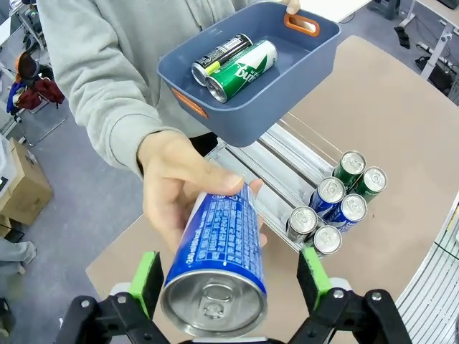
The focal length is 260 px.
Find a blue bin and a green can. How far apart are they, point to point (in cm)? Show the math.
Blue bin: at (239, 120), depth ~ 32.3 cm
Green can: at (244, 67), depth ~ 39.4 cm
Difference across the image ~ 10.4 cm
Depth difference = 39.4 - 32.3 = 7.1 cm
Straight-line distance = sqrt(difference across the image**2 + depth difference**2) = sqrt(10.4**2 + 7.1**2) = 12.6 cm
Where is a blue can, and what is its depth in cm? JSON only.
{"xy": [351, 211], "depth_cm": 42.5}
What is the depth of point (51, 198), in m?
1.703
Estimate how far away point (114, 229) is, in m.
1.545
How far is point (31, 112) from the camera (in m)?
2.199
